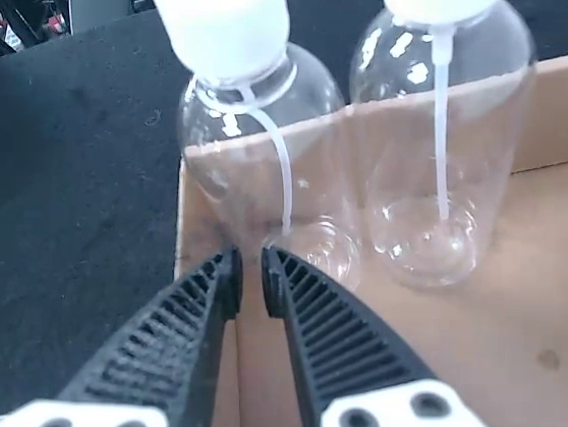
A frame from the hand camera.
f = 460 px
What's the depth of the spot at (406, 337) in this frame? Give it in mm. roughly 154 mm
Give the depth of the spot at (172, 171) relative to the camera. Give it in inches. roughly 8.4 in
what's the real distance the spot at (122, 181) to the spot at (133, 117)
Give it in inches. roughly 1.6 in
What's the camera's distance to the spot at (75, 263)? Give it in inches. roughly 7.8 in
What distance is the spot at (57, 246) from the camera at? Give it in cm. roughly 20.7 cm
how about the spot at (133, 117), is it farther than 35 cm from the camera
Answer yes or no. no
